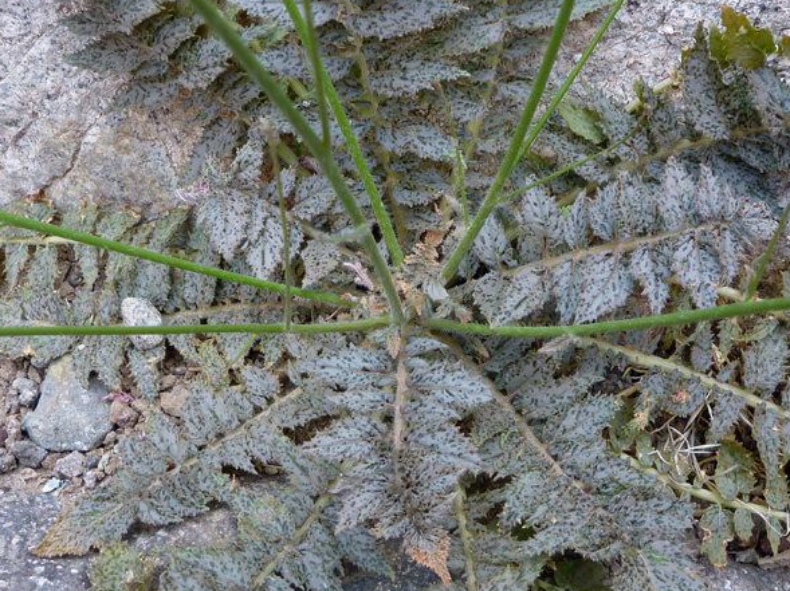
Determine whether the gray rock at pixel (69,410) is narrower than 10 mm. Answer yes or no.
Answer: no
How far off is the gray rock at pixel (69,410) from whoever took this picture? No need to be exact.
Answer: 313 mm
